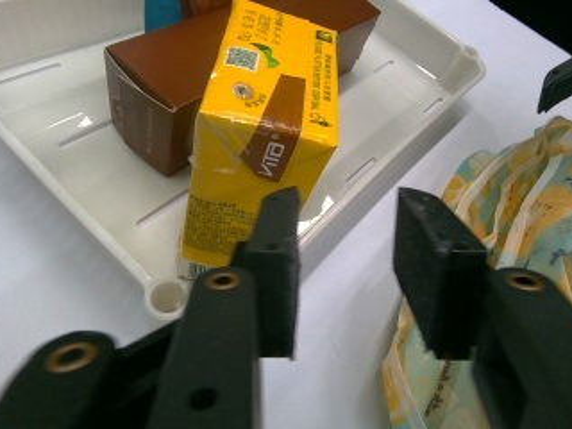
Please report the distance between the lens and the brown biscuit box at x=149, y=97. No need to be exact.
7 inches
In this photo, does the yellow drink carton at x=260, y=134 lie less than 2 inches from the point the shot was taken from?
no
Not the pixel distance, the real one: how far is the yellow drink carton at x=260, y=134 from the brown biscuit box at x=149, y=97? No need to be exact.
4 inches
Where along the depth axis is the point at x=33, y=188, counting from the camera? No need to be exact.
8 inches
What is the distance between the point at x=252, y=258 and the point at x=33, y=188, measured point to point? No need to be exact.
7 inches
dist the point at x=122, y=168 to the point at x=74, y=99? No need to be exact.
2 inches
